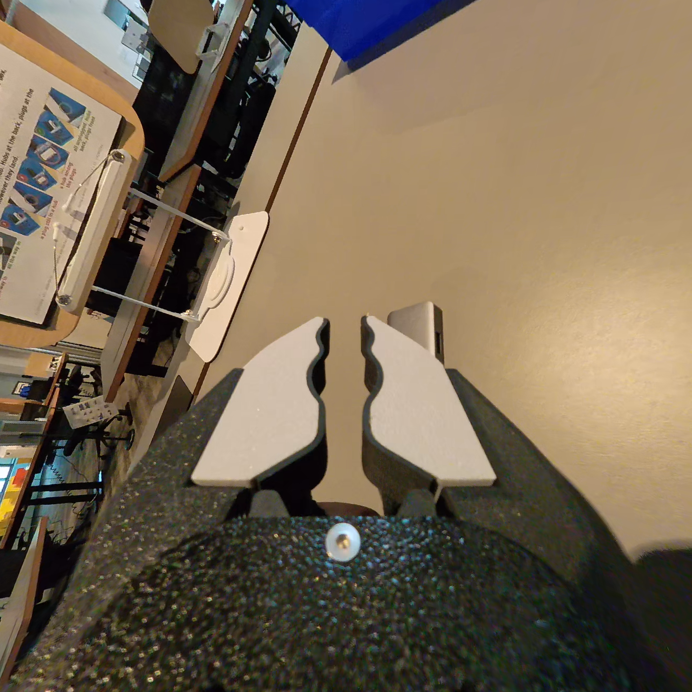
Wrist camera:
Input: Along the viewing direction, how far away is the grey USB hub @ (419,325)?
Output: 17.4 cm
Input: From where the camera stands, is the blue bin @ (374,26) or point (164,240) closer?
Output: the blue bin @ (374,26)
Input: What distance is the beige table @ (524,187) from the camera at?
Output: 16.2 cm
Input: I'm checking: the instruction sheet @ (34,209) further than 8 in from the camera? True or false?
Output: true
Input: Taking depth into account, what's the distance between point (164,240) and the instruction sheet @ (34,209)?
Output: 120.6 cm
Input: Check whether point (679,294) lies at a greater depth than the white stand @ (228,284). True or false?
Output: false
